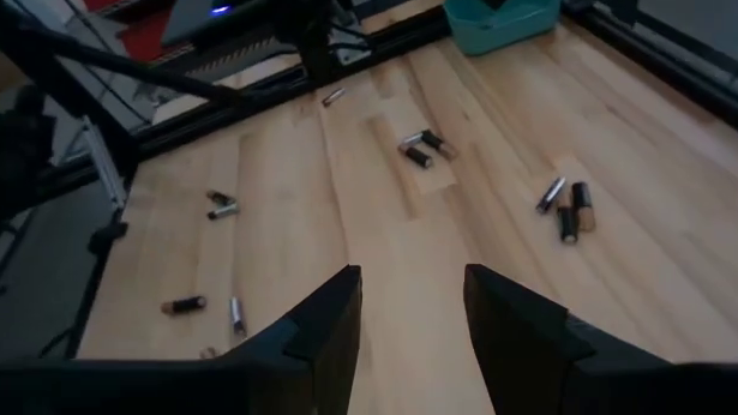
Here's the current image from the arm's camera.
The spot at pixel (105, 37) is at a depth of 233.2 cm.
The spot at pixel (453, 242) is at a depth of 37.6 cm.
The spot at pixel (252, 232) is at a depth of 47.3 cm.
The spot at pixel (285, 186) is at a depth of 51.0 cm.
The spot at pixel (54, 250) is at a depth of 209.4 cm.
The spot at pixel (499, 307) is at a depth of 8.0 cm.
